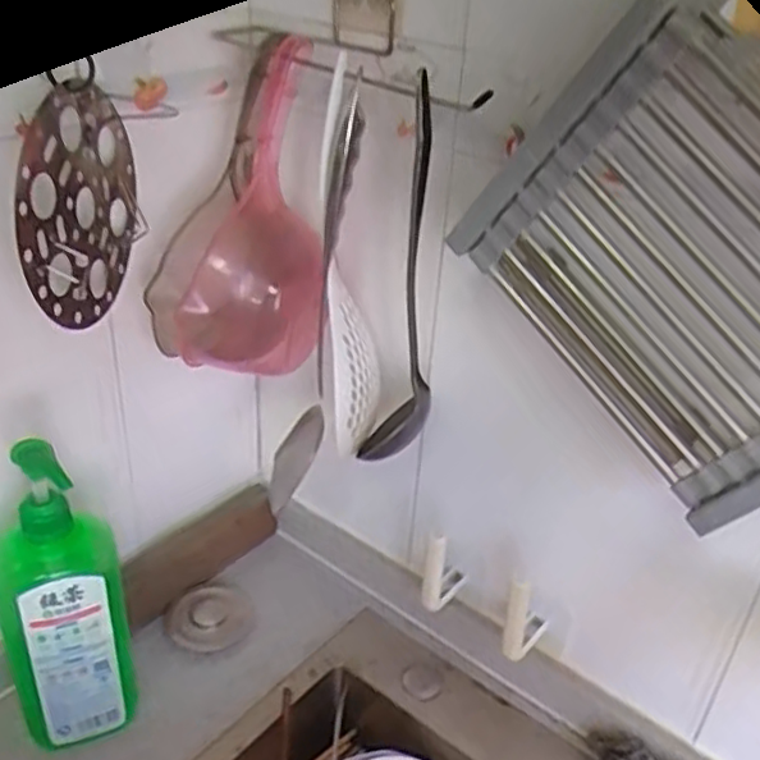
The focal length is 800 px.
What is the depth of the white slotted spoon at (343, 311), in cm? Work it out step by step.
Opposite edges: (343, 51), (348, 456)
Actual span across the view: about 32.2 cm
Span in pixels = sqrt((348 - 343)^2 + (456 - 51)^2) = 405 px
Depth = focal length * actual span / span in pixels = 800 * 32.2 / 405 = 63.6 cm
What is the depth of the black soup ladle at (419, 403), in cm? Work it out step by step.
Opposite edges: (426, 72), (364, 461)
Actual span across the view: about 30.6 cm
Span in pixels = sqrt((426 - 364)^2 + (461 - 72)^2) = 394 px
Depth = focal length * actual span / span in pixels = 800 * 30.6 / 394 = 62.1 cm
